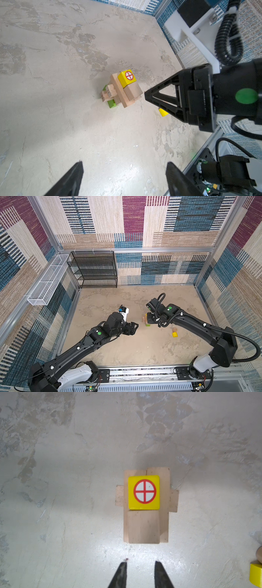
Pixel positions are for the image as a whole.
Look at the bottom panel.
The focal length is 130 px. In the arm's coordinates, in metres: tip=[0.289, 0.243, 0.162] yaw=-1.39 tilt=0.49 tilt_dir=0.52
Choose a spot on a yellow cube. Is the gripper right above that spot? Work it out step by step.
Yellow cube: at (143, 492)
Going straight down, the gripper lands at: (153, 527)
Error right in the image ≈ 0.000 m
Error up in the image ≈ 0.056 m
Image right, in the arm's axes = (cos(yaw), sin(yaw)) = (cos(-1.39), sin(-1.39)) = (0.180, -0.984)
Image up, in the arm's axes = (-sin(yaw), cos(yaw)) = (0.984, 0.180)
Move = error right * image right + error up * image up = 0.000 * (0.180, -0.984) + 0.056 * (0.984, 0.180) = (0.055, 0.010) m
Target = tip + move = (0.289, 0.243) + (0.055, 0.010) = (0.344, 0.253) m
Length of the move = sqrt(0.055^2 + 0.010^2) = 0.056 m
Lined up (within 0.02 m)? 0.056 >= 0.02, so no
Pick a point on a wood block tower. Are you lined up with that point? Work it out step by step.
Wood block tower: at (142, 528)
Going straight down, the gripper lands at: (153, 527)
Error right in the image ≈ -0.001 m
Error up in the image ≈ 0.025 m
Image right, in the arm's axes = (cos(yaw), sin(yaw)) = (cos(-1.39), sin(-1.39)) = (0.180, -0.984)
Image up, in the arm's axes = (-sin(yaw), cos(yaw)) = (0.984, 0.180)
Move = error right * image right + error up * image up = -0.001 * (0.180, -0.984) + 0.025 * (0.984, 0.180) = (0.024, 0.005) m
Target = tip + move = (0.289, 0.243) + (0.024, 0.005) = (0.313, 0.248) m
Length of the move = sqrt(0.024^2 + 0.005^2) = 0.025 m
Lined up (within 0.02 m)? 0.025 >= 0.02, so no
